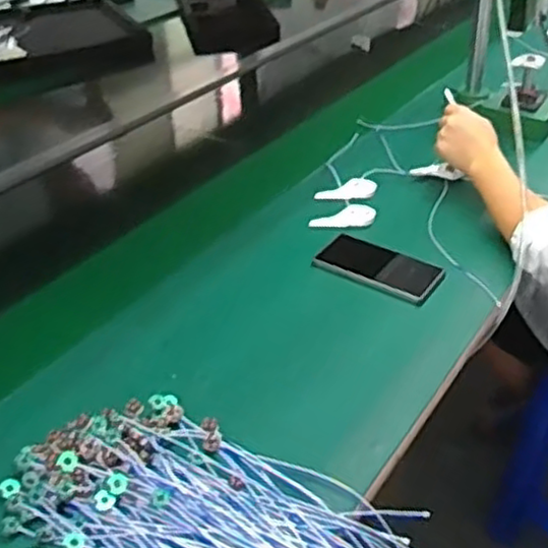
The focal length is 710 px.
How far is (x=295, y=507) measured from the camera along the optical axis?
657 millimetres

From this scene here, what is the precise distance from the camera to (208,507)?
656 millimetres

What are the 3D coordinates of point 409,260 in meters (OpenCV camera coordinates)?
(0.184, -0.018, 0.957)

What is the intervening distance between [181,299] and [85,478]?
28.0cm

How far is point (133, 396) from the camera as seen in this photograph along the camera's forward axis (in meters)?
0.785

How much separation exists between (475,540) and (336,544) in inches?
31.99

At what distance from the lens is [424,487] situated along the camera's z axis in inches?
53.63

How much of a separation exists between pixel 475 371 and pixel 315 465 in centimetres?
73.9

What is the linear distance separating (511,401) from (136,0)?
1.506 metres

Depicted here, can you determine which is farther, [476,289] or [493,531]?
[493,531]

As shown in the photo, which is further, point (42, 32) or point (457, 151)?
point (42, 32)

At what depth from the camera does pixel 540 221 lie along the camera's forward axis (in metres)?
0.882

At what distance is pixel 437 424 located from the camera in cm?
133.6

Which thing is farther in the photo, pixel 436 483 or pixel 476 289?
pixel 436 483

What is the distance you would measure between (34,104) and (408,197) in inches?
60.36

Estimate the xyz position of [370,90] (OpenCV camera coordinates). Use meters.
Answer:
(0.197, -0.372, 1.417)

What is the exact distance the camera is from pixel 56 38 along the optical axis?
163.8cm

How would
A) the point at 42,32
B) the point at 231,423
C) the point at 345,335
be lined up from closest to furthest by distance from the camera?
the point at 231,423 < the point at 345,335 < the point at 42,32

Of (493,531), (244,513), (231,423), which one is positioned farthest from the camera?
(493,531)

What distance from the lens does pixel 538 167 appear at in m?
1.190

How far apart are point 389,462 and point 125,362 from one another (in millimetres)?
314

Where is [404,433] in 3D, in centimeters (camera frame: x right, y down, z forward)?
(13.4, 16.2, 73.3)

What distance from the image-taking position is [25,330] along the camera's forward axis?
87.9 cm
